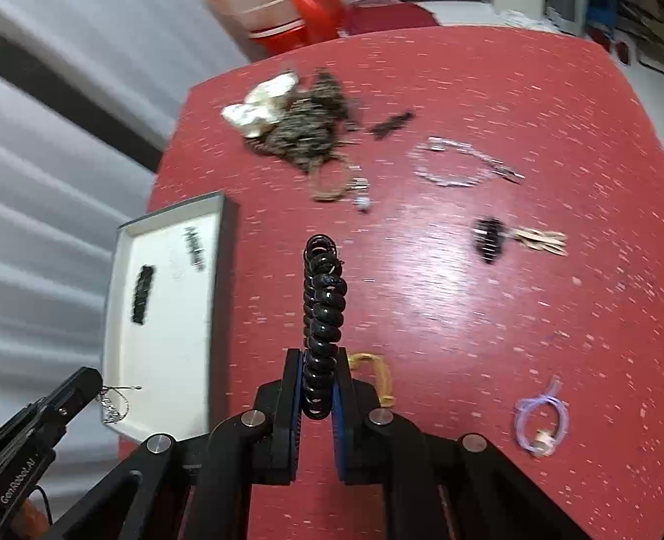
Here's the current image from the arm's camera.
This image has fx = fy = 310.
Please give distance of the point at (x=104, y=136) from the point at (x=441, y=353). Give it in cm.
I'd say 76.5 centimeters.

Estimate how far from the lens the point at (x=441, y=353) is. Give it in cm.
About 23.9 centimeters.

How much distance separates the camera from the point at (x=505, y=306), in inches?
Close to 9.1 inches.

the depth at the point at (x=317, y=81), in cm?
Maybe 31.0 centimeters.

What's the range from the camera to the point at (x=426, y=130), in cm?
Close to 29.9 centimeters.

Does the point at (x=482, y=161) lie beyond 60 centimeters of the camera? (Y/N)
N

